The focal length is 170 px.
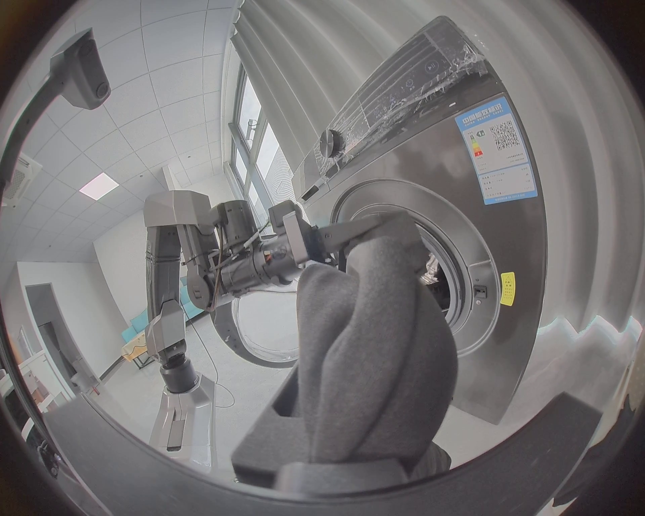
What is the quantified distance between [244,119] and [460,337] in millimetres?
3200

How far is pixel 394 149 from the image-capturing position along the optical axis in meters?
0.225

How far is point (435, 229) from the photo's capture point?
9.69 inches

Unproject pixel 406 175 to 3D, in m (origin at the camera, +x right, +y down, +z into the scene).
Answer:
(0.126, -0.126, 0.234)

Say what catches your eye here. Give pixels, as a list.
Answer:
- bunched garment (377, 349)

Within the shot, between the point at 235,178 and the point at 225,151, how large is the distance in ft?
2.082

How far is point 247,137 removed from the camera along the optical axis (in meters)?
2.106

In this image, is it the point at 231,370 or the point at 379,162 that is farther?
the point at 231,370

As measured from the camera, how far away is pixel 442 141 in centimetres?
16.4

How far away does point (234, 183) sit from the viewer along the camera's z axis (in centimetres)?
343.2

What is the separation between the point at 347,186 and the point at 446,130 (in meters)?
0.225

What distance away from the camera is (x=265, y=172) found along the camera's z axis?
2380 millimetres

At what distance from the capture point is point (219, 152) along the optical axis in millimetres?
2872

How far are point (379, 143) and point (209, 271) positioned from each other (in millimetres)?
317

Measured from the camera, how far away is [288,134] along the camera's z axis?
102.4cm

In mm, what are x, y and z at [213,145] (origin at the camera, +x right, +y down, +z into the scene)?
(-2081, -2132, 2596)

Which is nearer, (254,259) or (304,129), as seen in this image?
(254,259)

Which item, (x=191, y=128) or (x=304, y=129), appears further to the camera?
(x=191, y=128)
